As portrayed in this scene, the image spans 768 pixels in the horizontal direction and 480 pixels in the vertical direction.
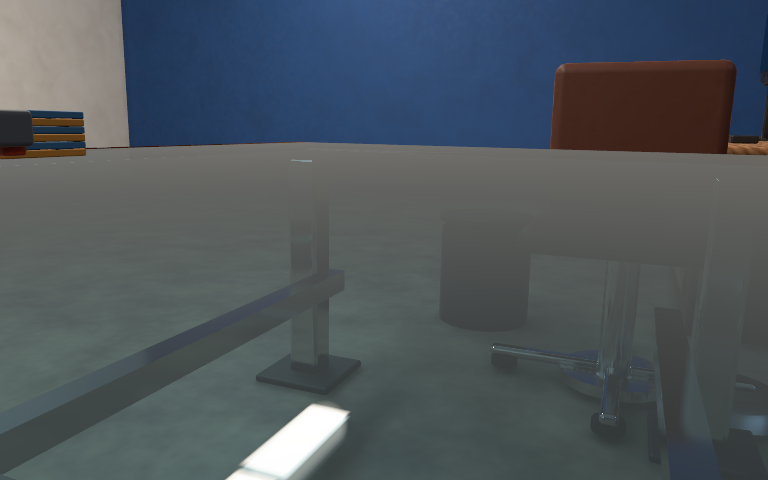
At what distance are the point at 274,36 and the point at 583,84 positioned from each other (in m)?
6.443

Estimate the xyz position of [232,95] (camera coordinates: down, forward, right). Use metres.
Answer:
(-1.963, 8.153, -2.058)

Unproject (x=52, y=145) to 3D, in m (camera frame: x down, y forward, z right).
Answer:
(-0.160, 1.018, -0.562)

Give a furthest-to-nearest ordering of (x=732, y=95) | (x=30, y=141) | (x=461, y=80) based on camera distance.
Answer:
(x=461, y=80) > (x=732, y=95) > (x=30, y=141)

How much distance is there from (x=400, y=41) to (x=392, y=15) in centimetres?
31.8

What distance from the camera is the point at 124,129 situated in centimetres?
887.7

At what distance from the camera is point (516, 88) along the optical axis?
22.015 feet

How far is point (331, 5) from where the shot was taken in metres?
7.391

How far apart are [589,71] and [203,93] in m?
7.214

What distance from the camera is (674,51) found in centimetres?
606.0

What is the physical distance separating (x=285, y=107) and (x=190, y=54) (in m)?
1.673

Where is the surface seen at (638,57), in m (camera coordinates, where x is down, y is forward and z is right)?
(-1.884, 6.193, 2.627)

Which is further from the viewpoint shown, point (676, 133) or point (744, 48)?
point (744, 48)

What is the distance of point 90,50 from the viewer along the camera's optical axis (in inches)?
323.41

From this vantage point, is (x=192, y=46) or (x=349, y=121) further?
(x=192, y=46)

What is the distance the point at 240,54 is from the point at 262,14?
60.5cm

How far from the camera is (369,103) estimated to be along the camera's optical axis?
7411 millimetres

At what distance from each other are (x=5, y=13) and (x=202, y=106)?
246.3 cm

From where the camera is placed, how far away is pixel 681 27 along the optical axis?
6002 millimetres

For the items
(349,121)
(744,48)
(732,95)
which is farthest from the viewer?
(349,121)

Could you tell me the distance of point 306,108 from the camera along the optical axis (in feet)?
25.445

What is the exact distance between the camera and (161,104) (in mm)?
8638
